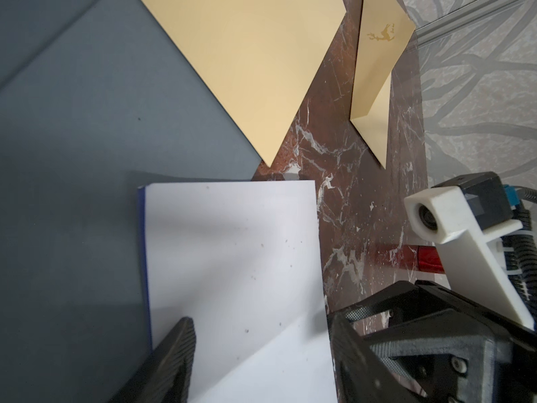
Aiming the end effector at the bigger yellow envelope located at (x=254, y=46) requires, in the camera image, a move up.
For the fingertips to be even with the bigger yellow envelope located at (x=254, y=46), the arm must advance 3.9 inches.
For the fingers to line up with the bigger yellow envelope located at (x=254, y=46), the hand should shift 0.2 inches to the left.
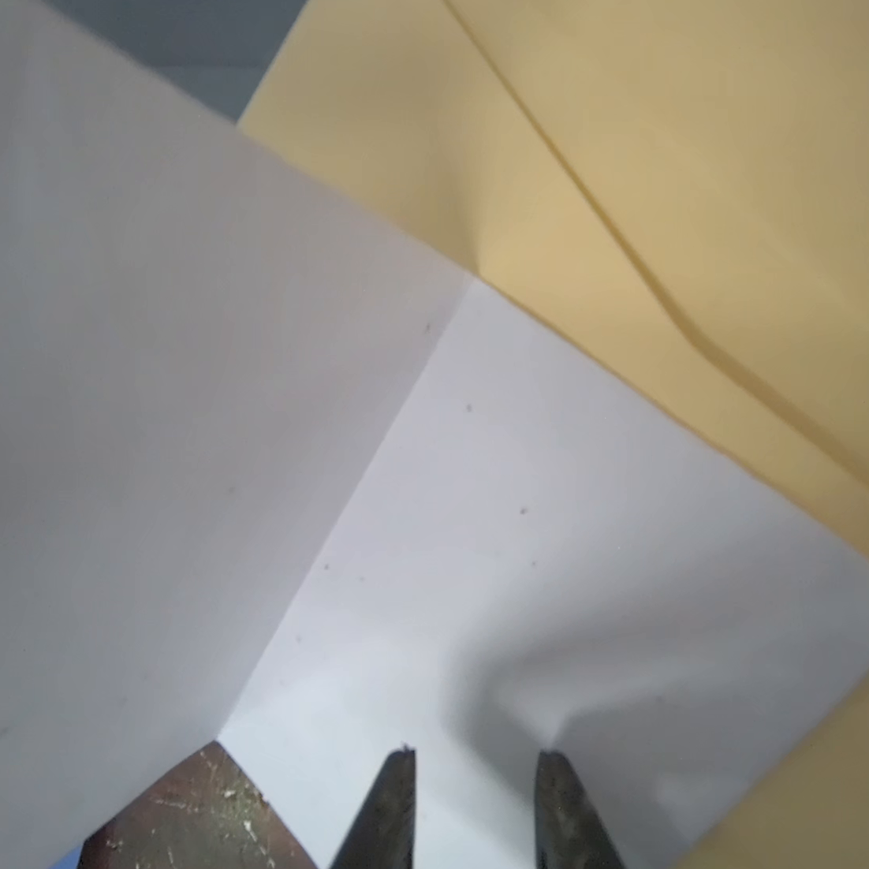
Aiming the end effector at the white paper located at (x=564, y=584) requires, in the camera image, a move up.
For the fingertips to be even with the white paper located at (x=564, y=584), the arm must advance 0.7 inches.
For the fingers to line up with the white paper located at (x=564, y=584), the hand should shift 0.6 inches to the right.
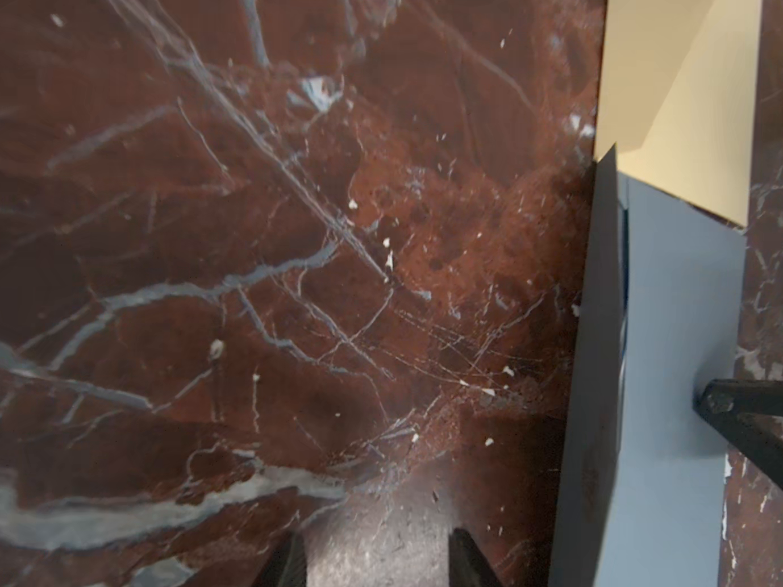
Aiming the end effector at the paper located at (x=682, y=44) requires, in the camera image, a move up.
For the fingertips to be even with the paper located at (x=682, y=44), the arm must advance 6.2 inches.
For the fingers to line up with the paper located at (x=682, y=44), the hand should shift 5.7 inches to the right.
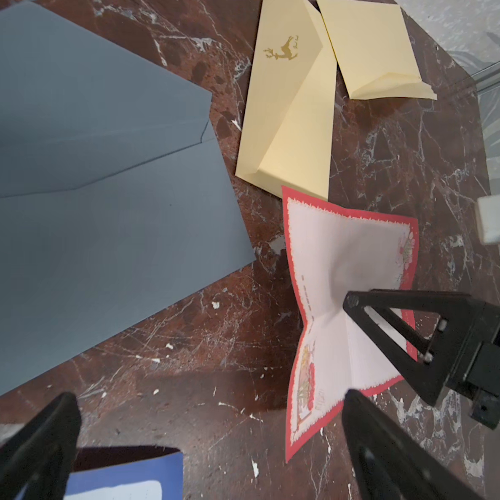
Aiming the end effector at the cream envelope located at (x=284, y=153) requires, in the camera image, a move up.
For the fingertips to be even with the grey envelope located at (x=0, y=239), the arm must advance 2.6 inches.
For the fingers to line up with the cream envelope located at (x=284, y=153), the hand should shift 2.6 inches to the right.
